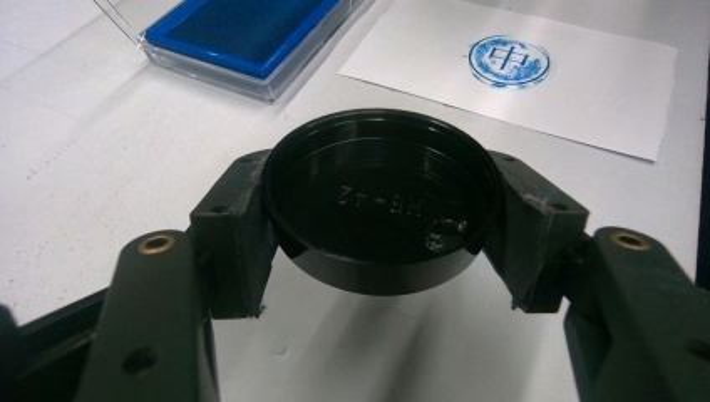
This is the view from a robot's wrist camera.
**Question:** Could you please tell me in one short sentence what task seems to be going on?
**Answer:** The gripper seems to be using a round black stamp to make ink prints on paper.

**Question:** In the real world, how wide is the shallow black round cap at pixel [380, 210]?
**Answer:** Roughly 0.049 m.

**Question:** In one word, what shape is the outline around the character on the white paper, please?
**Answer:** Circle

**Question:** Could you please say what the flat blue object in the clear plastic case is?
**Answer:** A blue ink pad

